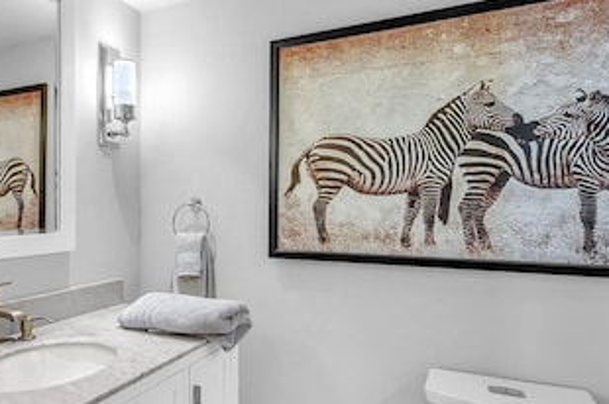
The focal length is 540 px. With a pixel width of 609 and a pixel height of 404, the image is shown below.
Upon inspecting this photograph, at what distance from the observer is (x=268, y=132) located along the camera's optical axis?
2.01 meters

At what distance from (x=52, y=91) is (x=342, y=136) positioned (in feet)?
3.34

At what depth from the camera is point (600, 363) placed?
1.67 metres

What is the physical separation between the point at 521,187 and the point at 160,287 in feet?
4.49

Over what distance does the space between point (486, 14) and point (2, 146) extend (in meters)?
1.53

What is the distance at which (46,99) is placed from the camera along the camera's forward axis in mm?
1716

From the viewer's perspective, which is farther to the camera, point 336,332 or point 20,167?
point 336,332

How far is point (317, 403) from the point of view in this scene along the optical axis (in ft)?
6.40

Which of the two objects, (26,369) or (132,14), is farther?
(132,14)

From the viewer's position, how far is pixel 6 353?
1384 millimetres

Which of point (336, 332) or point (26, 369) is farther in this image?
point (336, 332)

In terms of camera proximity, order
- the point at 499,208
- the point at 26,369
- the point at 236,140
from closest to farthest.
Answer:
the point at 26,369 → the point at 499,208 → the point at 236,140

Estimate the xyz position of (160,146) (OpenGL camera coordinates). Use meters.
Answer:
(-0.61, 0.23, -2.18)

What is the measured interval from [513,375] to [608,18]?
104 centimetres

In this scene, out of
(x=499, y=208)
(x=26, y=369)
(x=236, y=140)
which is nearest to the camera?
(x=26, y=369)

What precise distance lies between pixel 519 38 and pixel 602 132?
0.35 meters

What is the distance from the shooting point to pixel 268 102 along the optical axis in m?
2.01

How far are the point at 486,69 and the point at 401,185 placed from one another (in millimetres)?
420

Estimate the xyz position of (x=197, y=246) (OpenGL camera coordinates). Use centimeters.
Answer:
(-42, -17, -200)

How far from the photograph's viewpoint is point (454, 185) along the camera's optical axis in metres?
1.77

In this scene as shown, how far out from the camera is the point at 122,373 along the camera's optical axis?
1291mm

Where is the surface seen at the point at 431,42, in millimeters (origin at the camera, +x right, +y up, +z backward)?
(377, 503, -1813)

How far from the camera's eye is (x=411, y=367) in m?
1.84
